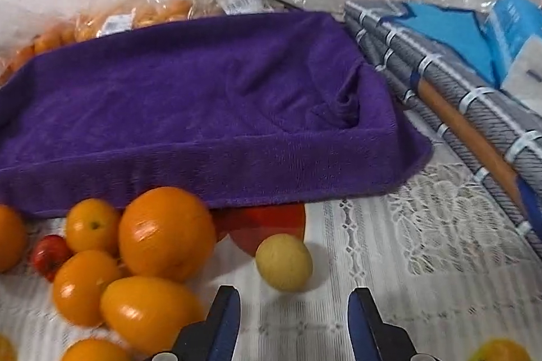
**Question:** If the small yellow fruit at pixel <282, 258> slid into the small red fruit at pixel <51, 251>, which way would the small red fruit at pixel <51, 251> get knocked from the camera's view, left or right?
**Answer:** Left.

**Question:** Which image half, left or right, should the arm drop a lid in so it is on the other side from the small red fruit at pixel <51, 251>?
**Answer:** Right.

